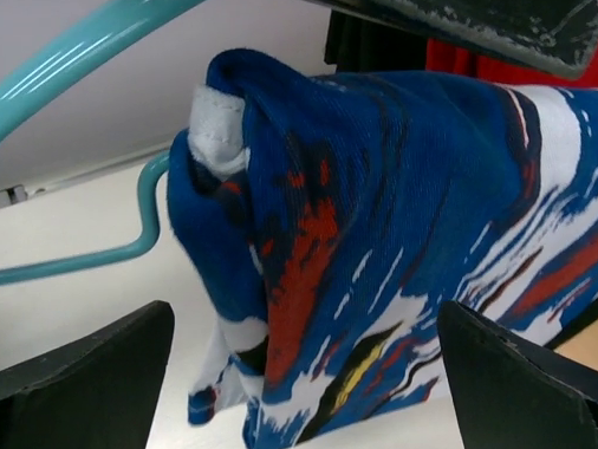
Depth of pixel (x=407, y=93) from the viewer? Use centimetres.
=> About 12.2 centimetres.
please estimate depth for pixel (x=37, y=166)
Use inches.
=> About 24.3 inches.
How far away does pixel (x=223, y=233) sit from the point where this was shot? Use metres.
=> About 0.113 metres.
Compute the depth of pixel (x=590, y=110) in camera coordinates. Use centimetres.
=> About 15.4 centimetres.
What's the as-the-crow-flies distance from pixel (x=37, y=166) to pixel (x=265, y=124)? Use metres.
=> About 0.616 metres.
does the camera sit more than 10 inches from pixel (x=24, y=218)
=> Yep.
